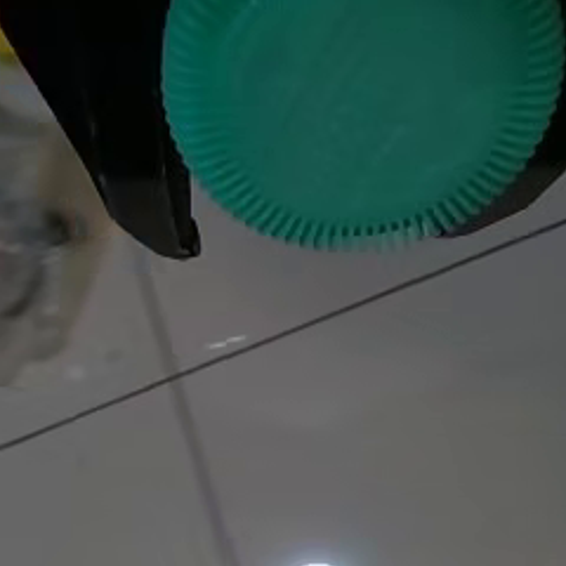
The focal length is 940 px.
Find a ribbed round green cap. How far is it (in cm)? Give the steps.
Pixel: (366, 41)
Edges: (166, 34), (564, 34)
Apparent size = 564 - 166 = 398 px
True size ≈ 2.9 cm
Depth = focal length × true size / apparent size = 940 × 2.9 / 398 = 6.8 cm
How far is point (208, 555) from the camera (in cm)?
65.5
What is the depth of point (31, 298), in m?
0.703
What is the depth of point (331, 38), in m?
0.066
